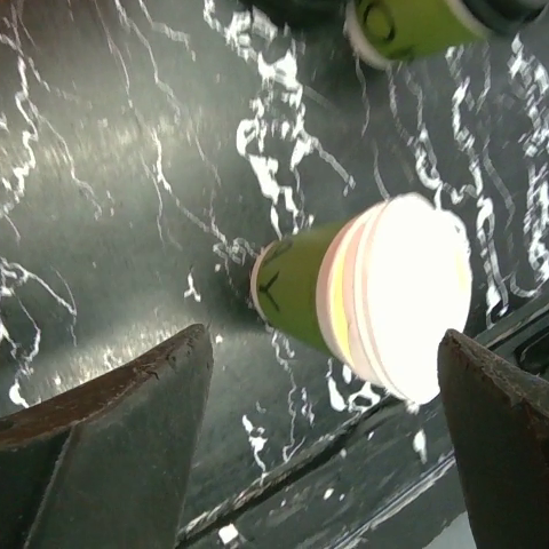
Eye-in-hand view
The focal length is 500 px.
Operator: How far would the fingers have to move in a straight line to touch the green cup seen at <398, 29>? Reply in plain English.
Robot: My estimate: 0.236 meters.
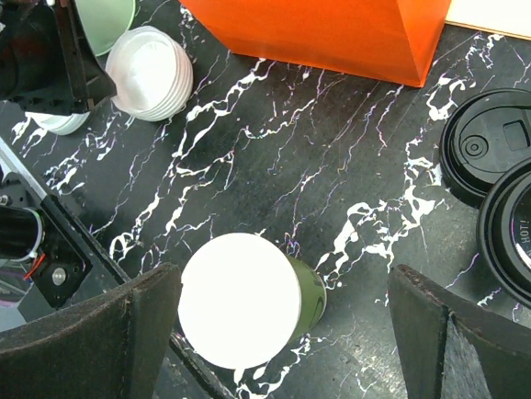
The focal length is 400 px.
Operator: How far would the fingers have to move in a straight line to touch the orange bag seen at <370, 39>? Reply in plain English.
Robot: My estimate: 0.216 meters.
